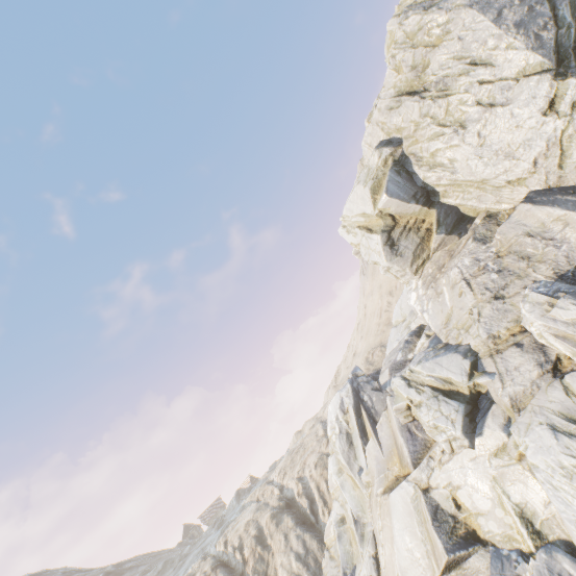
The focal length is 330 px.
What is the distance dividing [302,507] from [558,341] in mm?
28363

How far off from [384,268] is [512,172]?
10388 mm

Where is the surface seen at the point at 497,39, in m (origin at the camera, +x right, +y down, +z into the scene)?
(10.02, -11.94, 16.06)

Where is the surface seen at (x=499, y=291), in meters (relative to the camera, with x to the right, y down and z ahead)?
(10.70, 0.15, 17.12)

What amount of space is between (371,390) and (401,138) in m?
17.5

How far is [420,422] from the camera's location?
1909 centimetres

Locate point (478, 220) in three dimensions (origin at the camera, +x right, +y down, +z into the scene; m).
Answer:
(11.48, -4.09, 20.31)

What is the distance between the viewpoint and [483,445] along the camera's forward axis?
50.0 ft

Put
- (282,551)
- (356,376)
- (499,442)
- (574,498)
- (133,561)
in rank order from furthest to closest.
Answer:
(133,561)
(282,551)
(356,376)
(499,442)
(574,498)

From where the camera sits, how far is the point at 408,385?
19.1 m

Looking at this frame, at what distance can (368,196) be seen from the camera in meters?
24.3

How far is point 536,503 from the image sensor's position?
12.8m

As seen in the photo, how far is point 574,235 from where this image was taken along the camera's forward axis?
48.5 ft

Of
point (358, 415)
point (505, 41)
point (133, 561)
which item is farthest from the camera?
point (133, 561)

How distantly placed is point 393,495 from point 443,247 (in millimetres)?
15310

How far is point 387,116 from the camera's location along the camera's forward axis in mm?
22986

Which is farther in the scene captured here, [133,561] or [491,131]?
[133,561]

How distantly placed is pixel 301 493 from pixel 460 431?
2233cm

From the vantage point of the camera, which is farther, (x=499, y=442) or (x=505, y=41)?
(x=505, y=41)

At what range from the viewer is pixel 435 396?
17511mm

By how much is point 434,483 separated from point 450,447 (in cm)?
198

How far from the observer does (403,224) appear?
23.8 meters

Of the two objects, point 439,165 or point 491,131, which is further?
point 439,165
